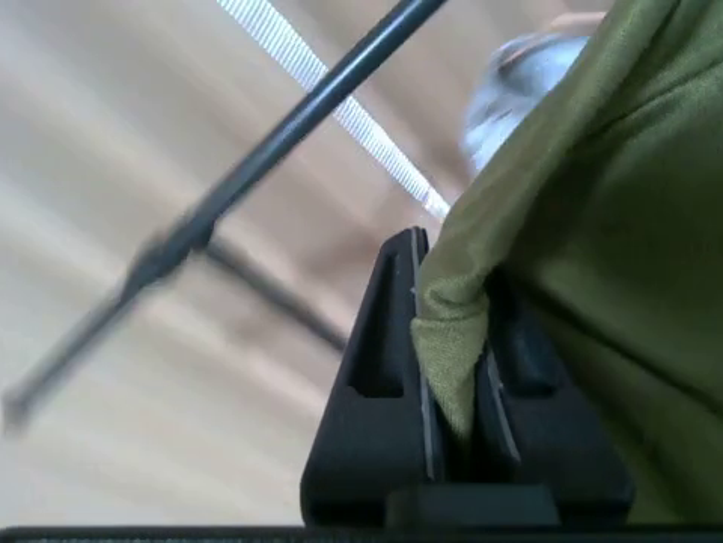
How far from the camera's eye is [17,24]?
550 millimetres

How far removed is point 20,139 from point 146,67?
18.6 centimetres

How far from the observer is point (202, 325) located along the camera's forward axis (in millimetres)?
822

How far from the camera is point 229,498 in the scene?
1.12m

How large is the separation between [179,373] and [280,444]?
0.27 meters

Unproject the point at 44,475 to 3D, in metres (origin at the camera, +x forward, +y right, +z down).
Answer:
(1.010, -0.629, 0.408)

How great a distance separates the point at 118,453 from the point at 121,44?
77.3cm

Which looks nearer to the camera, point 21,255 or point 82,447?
point 21,255

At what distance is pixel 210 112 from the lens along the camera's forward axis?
2.073 feet

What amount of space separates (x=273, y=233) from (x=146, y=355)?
33.8cm

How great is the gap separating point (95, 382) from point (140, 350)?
113 mm

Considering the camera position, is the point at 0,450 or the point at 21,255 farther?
the point at 0,450

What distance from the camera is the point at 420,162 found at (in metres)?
0.68

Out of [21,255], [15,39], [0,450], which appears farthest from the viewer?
[0,450]

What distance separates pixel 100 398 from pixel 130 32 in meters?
0.63

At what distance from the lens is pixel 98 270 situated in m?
0.75

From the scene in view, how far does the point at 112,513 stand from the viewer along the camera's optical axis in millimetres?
1106

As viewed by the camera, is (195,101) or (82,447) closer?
(195,101)

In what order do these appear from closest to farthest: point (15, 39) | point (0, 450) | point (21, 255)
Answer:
point (15, 39), point (21, 255), point (0, 450)

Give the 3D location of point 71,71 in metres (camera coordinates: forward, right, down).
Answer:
(0.579, -0.330, -0.228)

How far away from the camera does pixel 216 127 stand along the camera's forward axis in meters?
0.64

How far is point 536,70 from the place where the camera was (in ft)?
1.31

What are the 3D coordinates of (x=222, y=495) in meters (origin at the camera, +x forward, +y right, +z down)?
(1.108, -0.310, 0.501)
